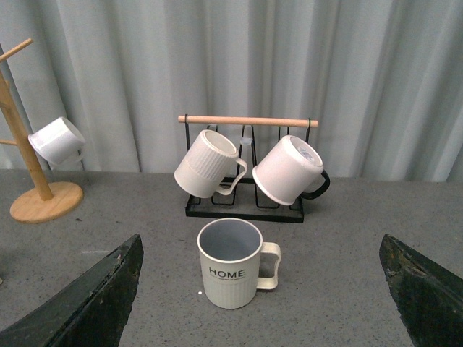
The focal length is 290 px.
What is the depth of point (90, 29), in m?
0.530
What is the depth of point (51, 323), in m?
0.061
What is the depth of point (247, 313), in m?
0.386
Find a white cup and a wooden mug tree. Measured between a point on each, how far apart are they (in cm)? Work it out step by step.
White cup: at (205, 166), depth: about 48.1 cm
Wooden mug tree: at (45, 202), depth: about 58.2 cm
Gap across the image: about 34.2 cm
Depth gap = 58.2 - 48.1 = 10.1 cm
Straight-line distance = sqrt(gap across the image^2 + depth gap^2) = sqrt(34.2^2 + 10.1^2) = 35.7 cm
